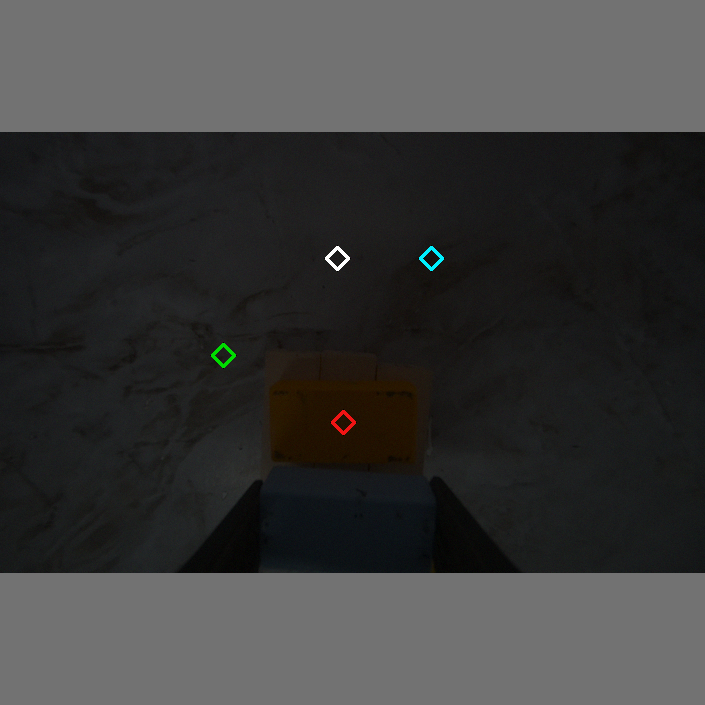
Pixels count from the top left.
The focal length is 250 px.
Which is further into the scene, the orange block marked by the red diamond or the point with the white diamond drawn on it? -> the point with the white diamond drawn on it
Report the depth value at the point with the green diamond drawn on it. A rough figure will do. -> 12 centimetres
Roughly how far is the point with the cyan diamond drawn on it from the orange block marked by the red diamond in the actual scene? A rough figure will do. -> 8 centimetres
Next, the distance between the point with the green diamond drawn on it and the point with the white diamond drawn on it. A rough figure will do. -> 7 centimetres
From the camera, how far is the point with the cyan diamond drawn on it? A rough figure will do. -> 12 centimetres
